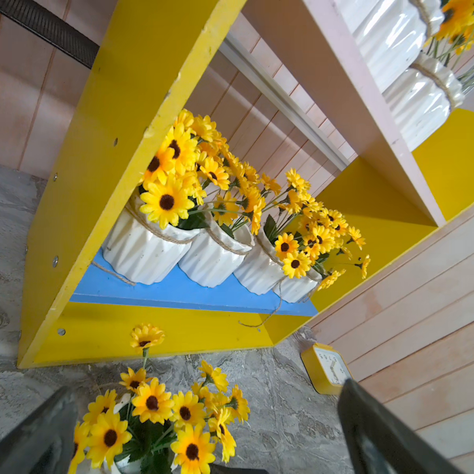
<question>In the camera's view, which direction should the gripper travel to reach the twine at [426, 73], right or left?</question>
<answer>Right</answer>
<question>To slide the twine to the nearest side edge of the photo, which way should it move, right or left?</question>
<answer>Right</answer>
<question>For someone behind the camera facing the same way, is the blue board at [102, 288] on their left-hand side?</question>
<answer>Yes</answer>
